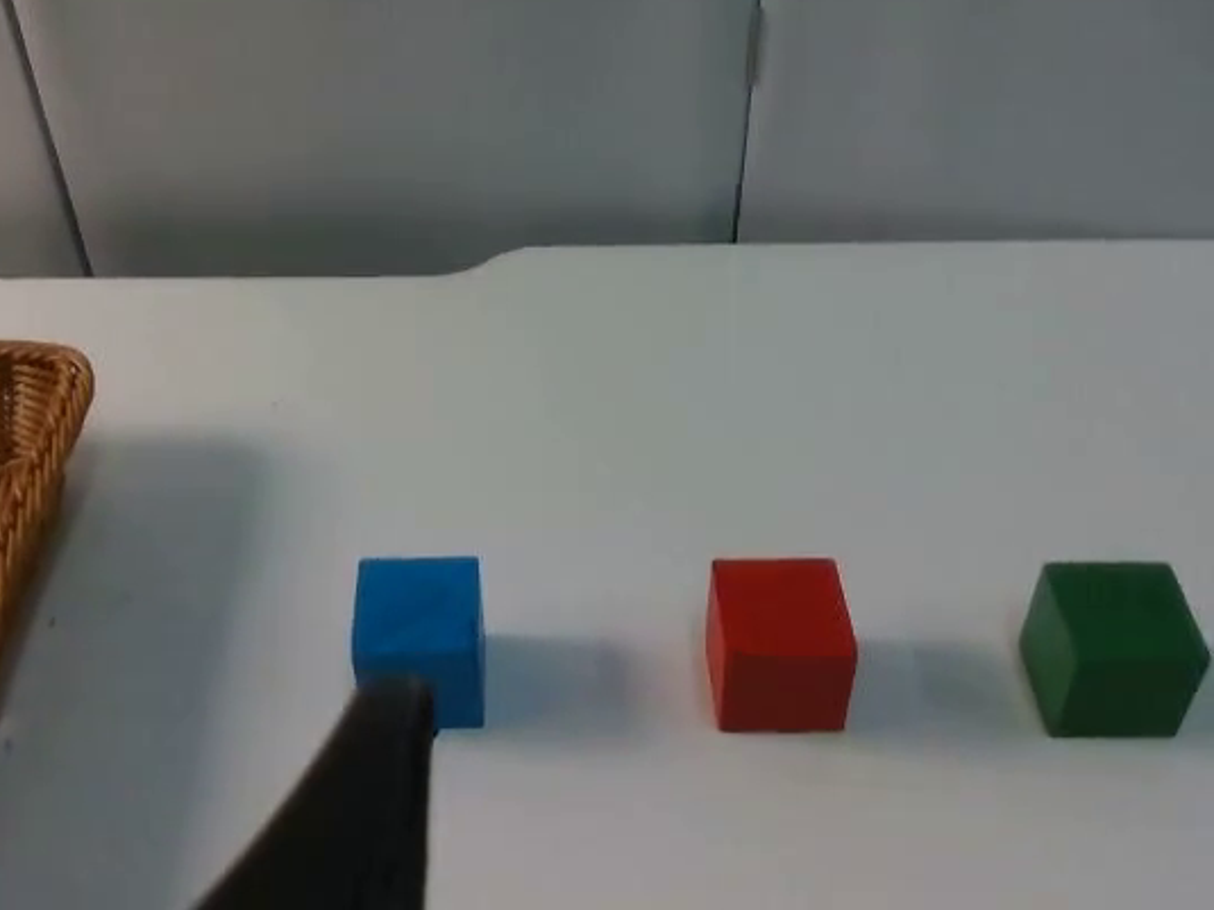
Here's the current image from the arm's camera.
Prompt: Checking: how far is the red cube seen at 779,641 from the blue cube seen at 416,636? Answer in a sentence.
Response: The estimated distance from the blue cube seen at 416,636 to the red cube seen at 779,641 is 13.1 centimetres.

Prompt: Can the hand, opened 10 centimetres, get around the red cube seen at 779,641? Answer yes or no.
Response: yes

Prompt: Depth to the green cube seen at 1115,645, please. Answer in a sentence.
Response: The green cube seen at 1115,645 has a depth from the camera of 49.5 centimetres.

